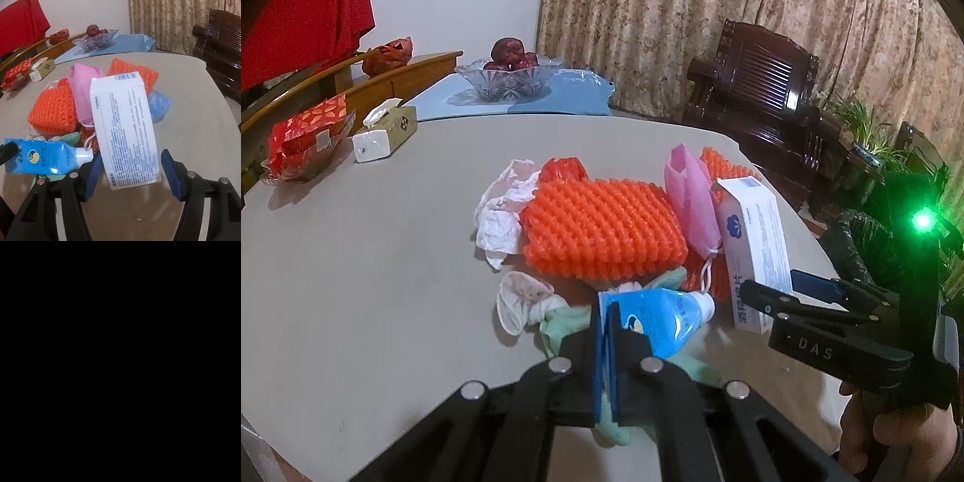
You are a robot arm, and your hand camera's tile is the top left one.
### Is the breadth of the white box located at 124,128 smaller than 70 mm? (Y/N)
Y.

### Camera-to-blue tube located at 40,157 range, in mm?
Around 111 mm.

